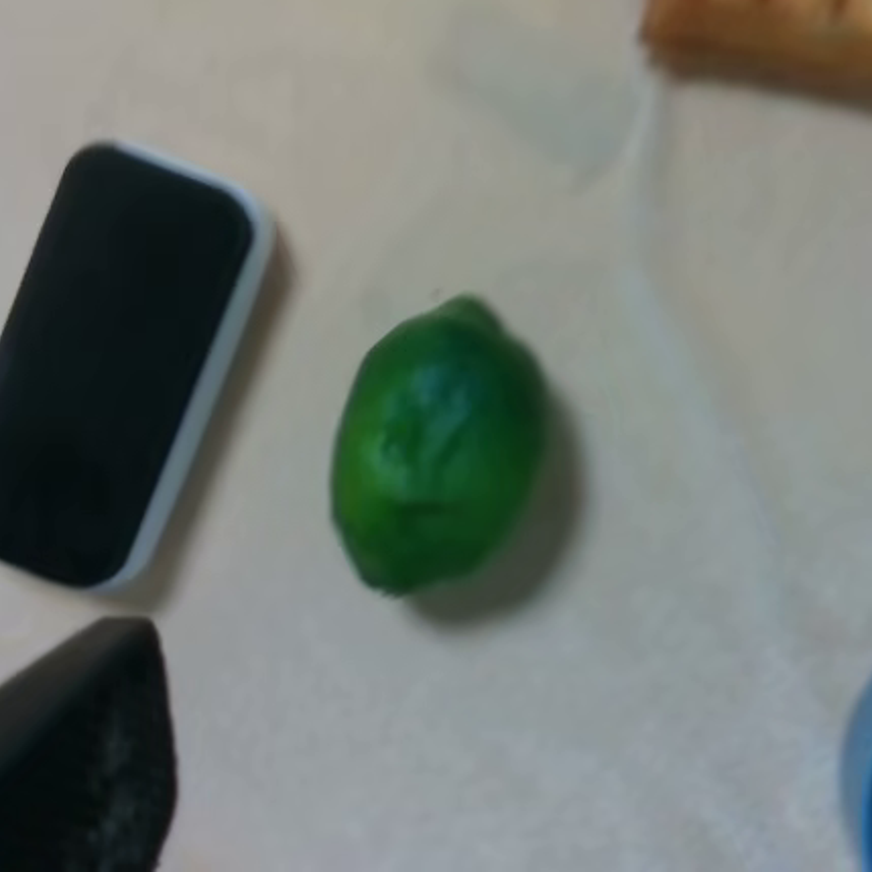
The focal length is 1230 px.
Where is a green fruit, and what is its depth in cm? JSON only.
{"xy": [442, 440], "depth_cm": 33.9}
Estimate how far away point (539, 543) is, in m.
0.40
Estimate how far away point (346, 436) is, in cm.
34.9
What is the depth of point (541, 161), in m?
0.40
